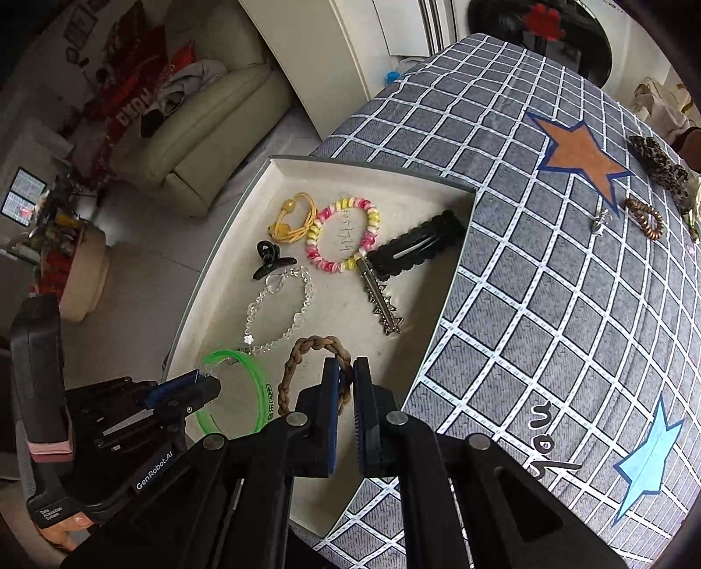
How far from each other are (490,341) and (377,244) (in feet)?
0.397

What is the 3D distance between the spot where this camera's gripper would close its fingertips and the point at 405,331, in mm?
82

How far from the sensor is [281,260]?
0.239 metres

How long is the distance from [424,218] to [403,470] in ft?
0.656

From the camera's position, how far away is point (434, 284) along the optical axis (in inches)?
7.82

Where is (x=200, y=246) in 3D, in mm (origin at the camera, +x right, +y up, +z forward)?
(-659, 242, 1106)

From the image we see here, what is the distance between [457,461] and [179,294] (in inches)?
50.76

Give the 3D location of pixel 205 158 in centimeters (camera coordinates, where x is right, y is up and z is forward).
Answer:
(-48.6, 49.4, 76.9)

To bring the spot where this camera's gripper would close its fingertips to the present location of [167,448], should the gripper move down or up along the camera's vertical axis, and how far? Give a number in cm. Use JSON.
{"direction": "down", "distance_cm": 4.2}

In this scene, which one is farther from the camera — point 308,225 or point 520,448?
point 308,225

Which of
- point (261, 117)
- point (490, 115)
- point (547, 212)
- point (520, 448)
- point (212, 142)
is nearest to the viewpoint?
point (520, 448)

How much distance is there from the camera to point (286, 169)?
0.265 m

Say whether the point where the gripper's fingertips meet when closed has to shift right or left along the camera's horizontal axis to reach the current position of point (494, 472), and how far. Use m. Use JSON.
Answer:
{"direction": "right", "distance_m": 0.038}

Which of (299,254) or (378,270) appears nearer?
(378,270)

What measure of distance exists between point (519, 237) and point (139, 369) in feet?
5.066

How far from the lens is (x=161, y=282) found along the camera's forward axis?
1.148m

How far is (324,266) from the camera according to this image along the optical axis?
22.3 cm

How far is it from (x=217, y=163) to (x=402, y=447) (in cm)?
107.1

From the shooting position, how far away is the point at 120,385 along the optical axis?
0.148 m

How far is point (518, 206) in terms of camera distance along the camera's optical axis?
0.640ft

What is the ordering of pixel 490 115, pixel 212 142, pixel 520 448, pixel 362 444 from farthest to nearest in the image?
pixel 212 142 → pixel 490 115 → pixel 520 448 → pixel 362 444

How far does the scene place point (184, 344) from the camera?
0.238 metres

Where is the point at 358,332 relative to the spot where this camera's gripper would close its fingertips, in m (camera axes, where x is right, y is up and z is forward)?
(0.010, 0.010, 0.079)

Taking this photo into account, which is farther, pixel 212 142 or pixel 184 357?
pixel 212 142

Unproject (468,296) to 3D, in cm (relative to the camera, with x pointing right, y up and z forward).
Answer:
(9.6, 0.1, 19.3)

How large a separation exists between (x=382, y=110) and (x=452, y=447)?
347 millimetres

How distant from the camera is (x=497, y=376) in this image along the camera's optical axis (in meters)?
0.171
